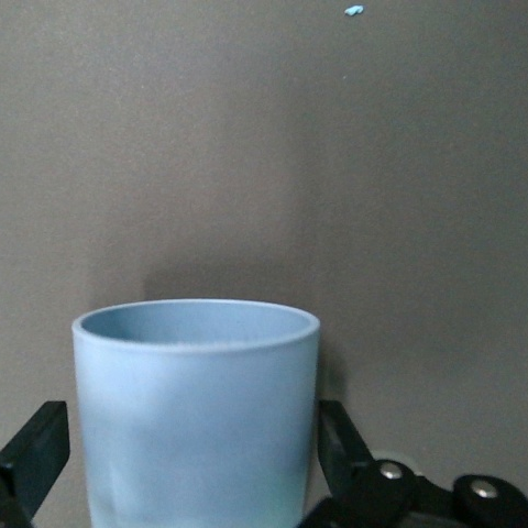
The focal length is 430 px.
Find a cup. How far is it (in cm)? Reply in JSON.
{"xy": [196, 387], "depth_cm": 11.7}
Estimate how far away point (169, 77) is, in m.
0.183
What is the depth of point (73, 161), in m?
0.185
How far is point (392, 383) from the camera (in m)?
0.170
